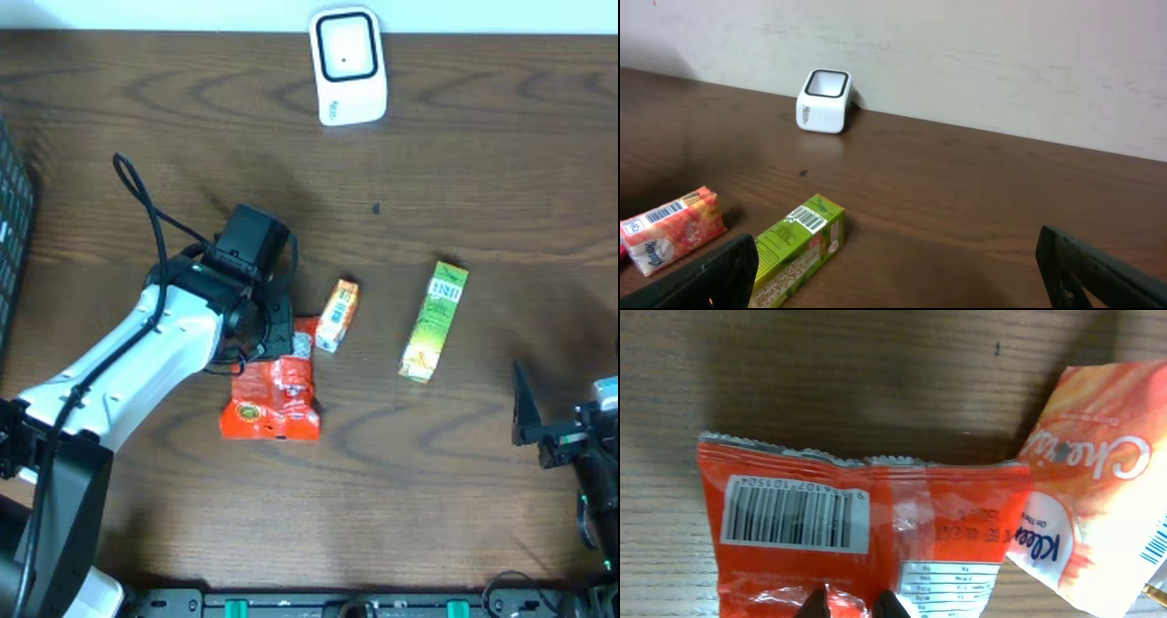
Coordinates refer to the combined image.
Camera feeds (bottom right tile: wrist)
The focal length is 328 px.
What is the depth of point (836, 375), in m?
0.111
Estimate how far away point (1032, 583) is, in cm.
15.4
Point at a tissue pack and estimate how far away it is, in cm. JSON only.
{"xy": [1098, 502], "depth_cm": 9.4}
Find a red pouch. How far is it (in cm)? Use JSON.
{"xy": [825, 542], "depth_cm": 9.3}
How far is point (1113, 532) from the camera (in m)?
0.091
